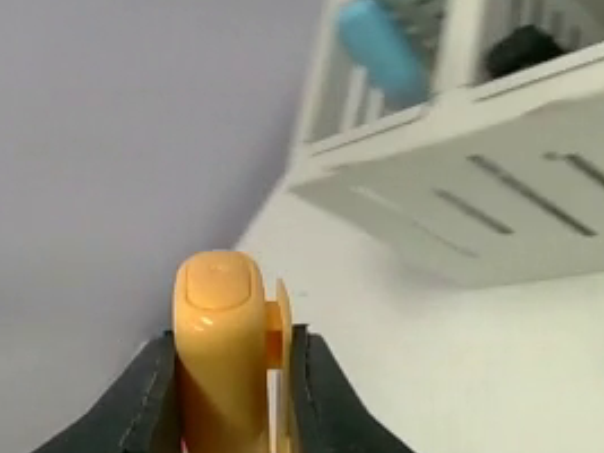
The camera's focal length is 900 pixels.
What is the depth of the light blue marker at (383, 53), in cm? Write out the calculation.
True size: about 2.5 cm
Edges: (362, 69), (409, 36)
Apparent size = sqrt((409 - 362)^2 + (69 - 36)^2) = 57 px
Depth = focal length * true size / apparent size = 900 * 2.5 / 57 = 39.5 cm
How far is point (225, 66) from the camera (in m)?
0.62
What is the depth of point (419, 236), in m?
0.41
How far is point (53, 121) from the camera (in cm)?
59.9
